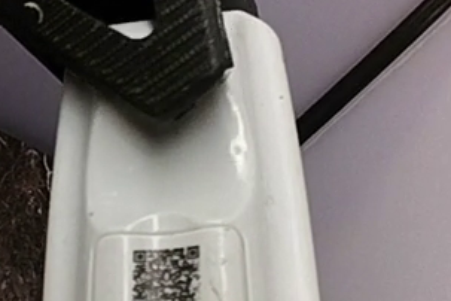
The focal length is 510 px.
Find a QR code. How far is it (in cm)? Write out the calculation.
Position in the image: (162, 274)
Edges: (133, 280), (198, 280)
Size in the image = 198 − 133 = 65 px
Physical size ≈ 1.0 cm
Distance from the camera = focal length × physical size ÷ size in the image = 510 × 1.0 ÷ 65 = 7.8 cm
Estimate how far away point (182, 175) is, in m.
0.087
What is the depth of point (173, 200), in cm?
8.5
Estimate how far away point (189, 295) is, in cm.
7.6
